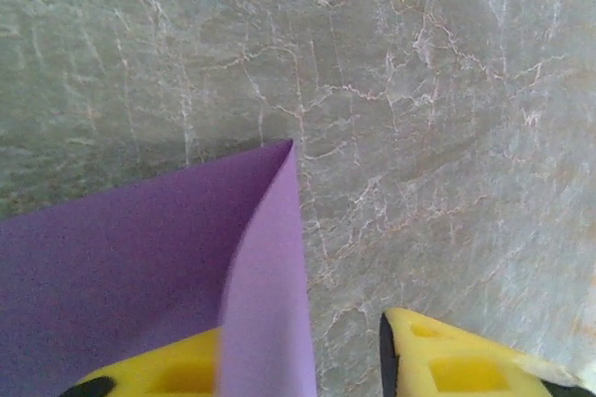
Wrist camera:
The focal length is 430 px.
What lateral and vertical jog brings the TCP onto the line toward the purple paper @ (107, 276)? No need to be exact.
left: 5 cm, then up: 2 cm

